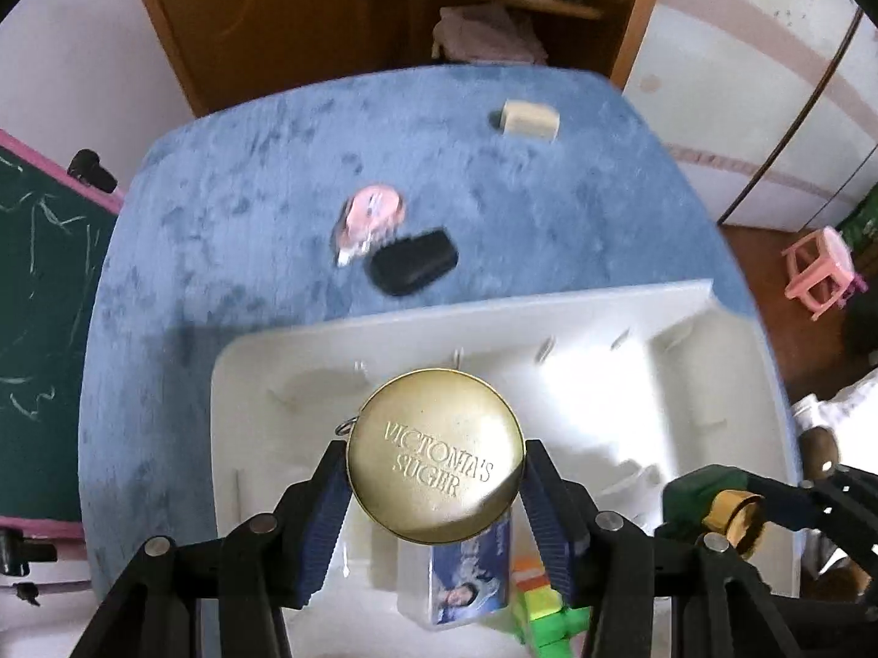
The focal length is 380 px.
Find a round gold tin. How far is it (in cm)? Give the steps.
Pixel: (436, 455)
Edge pixels: (347, 469), (525, 443)
Span in the image = sqrt((525 - 347)**2 + (469 - 443)**2) = 180 px
Physical span ~ 5.1 cm
Distance = focal length * physical span / span in the image = 380 * 5.1 / 180 = 10.8 cm
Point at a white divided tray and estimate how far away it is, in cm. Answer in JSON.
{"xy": [688, 335], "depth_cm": 22.6}
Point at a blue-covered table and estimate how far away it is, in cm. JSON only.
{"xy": [217, 187], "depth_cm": 31.2}
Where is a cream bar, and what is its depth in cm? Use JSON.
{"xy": [529, 117], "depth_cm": 31.2}
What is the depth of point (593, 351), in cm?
24.8
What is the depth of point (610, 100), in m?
0.37
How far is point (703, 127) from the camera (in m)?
0.69
